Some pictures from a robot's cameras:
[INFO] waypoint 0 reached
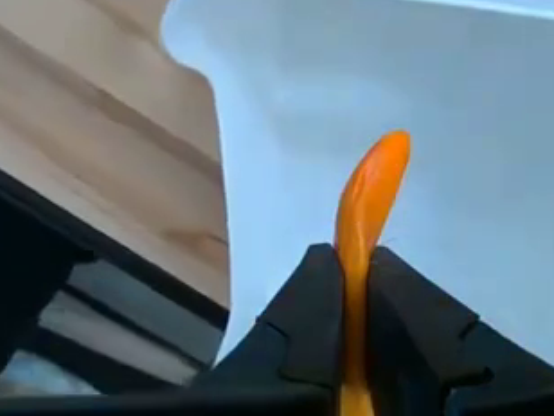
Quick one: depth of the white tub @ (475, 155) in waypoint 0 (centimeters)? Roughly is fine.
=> 22
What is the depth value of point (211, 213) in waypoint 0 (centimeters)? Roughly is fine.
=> 30
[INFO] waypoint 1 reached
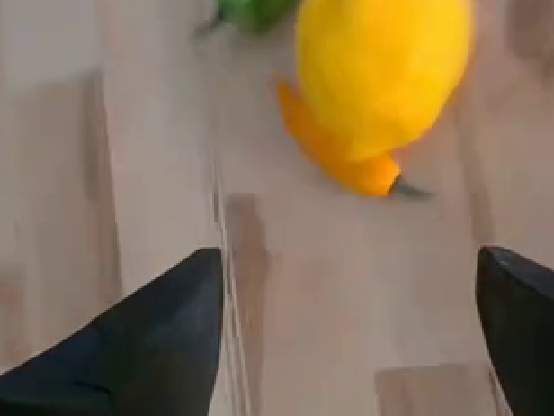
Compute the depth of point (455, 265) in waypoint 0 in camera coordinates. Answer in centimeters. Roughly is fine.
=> 26
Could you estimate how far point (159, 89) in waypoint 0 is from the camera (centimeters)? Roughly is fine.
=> 26
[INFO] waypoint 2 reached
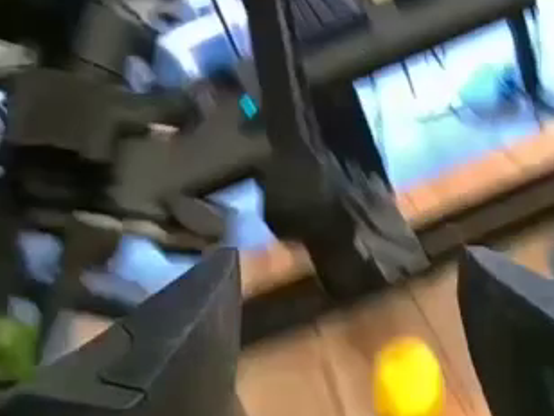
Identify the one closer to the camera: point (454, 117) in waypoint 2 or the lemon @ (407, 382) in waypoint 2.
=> lemon @ (407, 382) in waypoint 2
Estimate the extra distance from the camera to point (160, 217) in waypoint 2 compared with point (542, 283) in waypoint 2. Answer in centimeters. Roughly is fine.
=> 22
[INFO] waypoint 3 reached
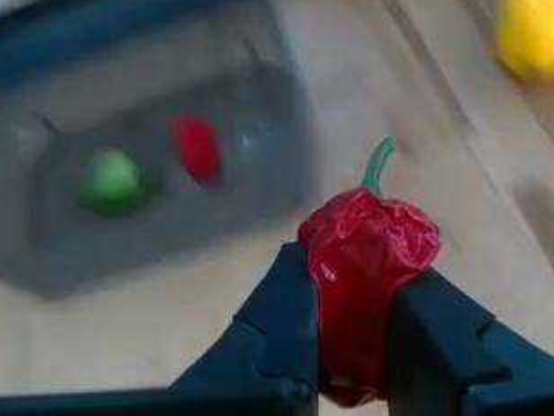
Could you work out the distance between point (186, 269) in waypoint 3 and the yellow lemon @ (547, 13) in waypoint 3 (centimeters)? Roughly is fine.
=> 23
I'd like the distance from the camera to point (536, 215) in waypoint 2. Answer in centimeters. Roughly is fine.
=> 60
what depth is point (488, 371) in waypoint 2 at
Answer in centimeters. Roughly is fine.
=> 9
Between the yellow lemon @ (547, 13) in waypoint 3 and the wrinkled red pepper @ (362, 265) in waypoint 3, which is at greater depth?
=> yellow lemon
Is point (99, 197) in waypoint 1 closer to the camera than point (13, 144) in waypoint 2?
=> Yes.
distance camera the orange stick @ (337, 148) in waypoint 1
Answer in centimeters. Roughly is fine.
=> 17
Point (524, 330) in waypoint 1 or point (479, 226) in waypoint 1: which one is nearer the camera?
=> point (524, 330) in waypoint 1
